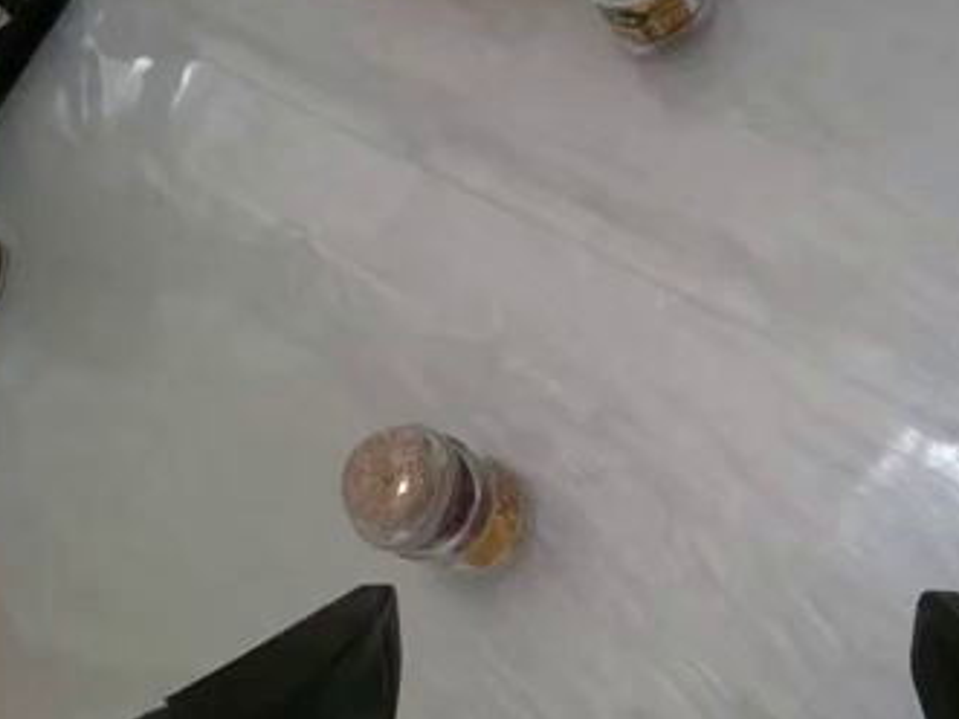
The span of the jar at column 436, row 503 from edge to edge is 0.037 m.
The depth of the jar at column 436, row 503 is 0.273 m.
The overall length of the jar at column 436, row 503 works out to 0.064 m.
